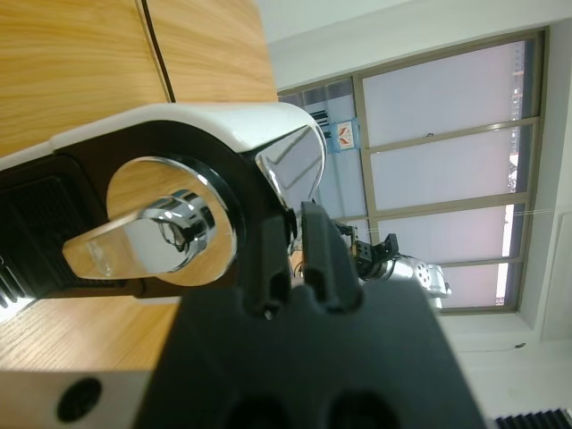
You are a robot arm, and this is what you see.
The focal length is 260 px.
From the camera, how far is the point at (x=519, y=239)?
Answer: 2177 mm
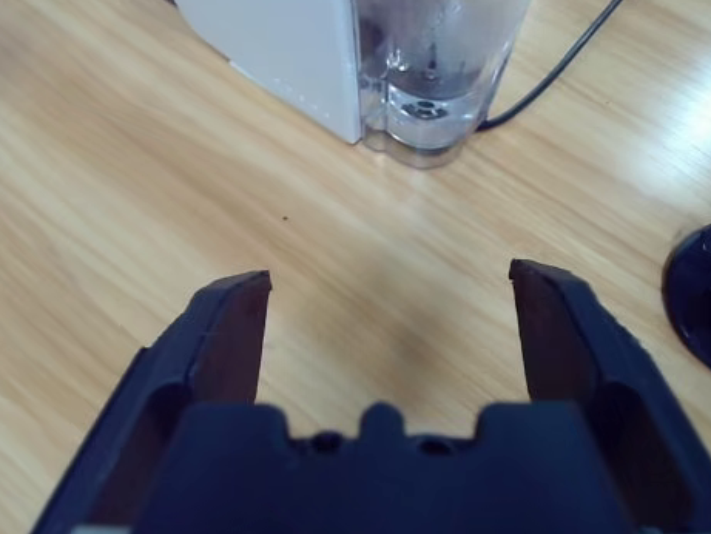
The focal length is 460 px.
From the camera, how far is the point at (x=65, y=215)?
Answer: 338 mm
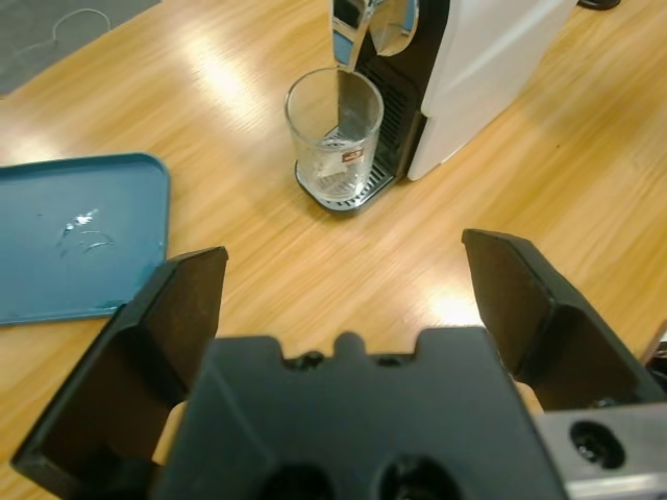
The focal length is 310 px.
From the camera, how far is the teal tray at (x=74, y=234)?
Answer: 306 mm
